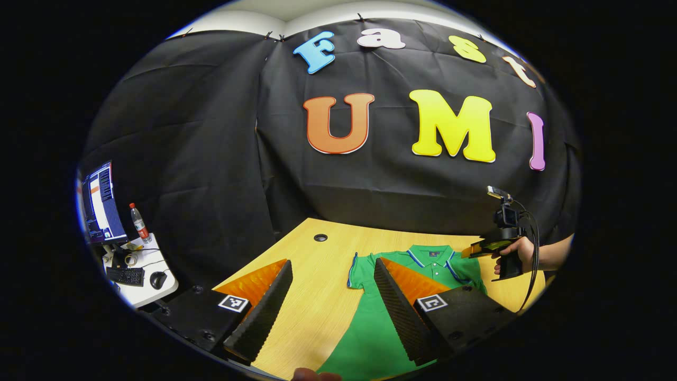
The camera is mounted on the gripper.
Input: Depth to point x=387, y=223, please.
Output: 66.3 centimeters from the camera.
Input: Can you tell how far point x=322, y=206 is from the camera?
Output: It's about 75.1 centimeters away.
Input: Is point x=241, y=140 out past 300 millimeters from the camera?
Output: yes
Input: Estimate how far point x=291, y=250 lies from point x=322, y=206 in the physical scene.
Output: They're about 29.0 centimeters apart.
